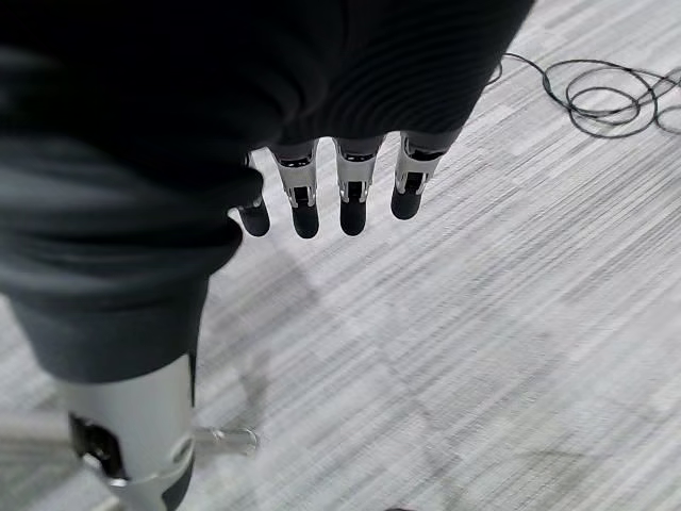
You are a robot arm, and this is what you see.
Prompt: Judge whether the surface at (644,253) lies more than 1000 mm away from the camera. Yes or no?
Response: No

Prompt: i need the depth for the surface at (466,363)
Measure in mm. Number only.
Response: 586

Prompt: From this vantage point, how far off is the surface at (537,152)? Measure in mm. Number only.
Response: 740

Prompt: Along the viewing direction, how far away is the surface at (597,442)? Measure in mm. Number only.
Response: 512

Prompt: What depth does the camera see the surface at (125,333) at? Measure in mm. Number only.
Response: 98

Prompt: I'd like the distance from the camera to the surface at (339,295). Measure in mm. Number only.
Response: 674

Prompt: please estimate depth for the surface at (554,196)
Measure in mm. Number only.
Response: 690

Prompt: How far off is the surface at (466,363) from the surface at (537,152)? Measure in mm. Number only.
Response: 500

